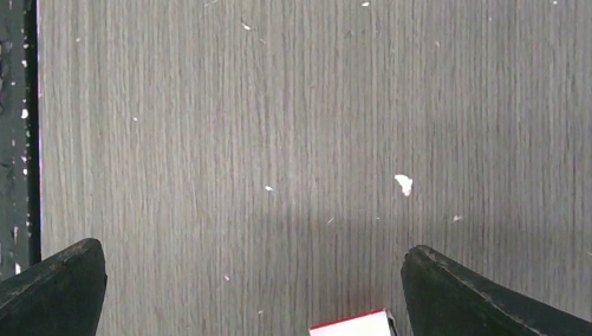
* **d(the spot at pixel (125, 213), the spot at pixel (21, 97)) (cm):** 8.7
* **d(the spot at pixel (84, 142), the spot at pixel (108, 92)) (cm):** 2.9
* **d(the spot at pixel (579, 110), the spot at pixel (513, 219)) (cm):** 5.2
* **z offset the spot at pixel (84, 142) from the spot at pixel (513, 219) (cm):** 3.6
